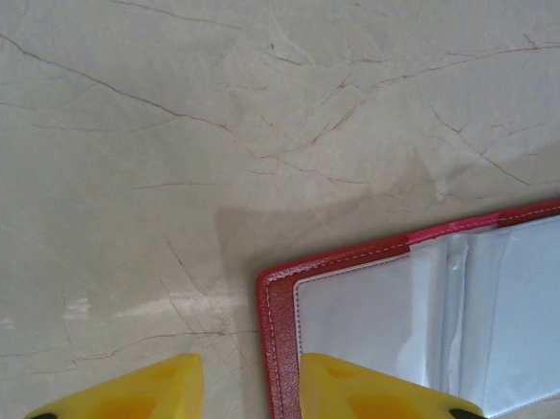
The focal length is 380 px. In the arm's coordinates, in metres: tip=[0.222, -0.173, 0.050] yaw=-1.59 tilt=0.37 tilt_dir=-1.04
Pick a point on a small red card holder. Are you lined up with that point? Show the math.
Small red card holder: pixel (276, 282)
Where the gripper would land: (217, 310)
Gap right in the picture ≈ 0.019 m
Gap up in the picture ≈ 0.009 m
Picture right, in the arm's axes = (cos(yaw), sin(yaw)) = (cos(-1.59), sin(-1.59)) = (-0.019, -1.000)
Picture up, in the arm's axes = (-sin(yaw), cos(yaw)) = (1.000, -0.019)
Move = gap right * picture right + gap up * picture up = 0.019 * (-0.019, -1.000) + 0.009 * (1.000, -0.019) = (0.009, -0.019) m
Goal = tip + move = (0.222, -0.173) + (0.009, -0.019) = (0.231, -0.192) m
Length of the move = sqrt(0.009^2 + (-0.019)^2) = 0.021 m
Lined up (within 0.02 m)? 0.021 >= 0.02, so no
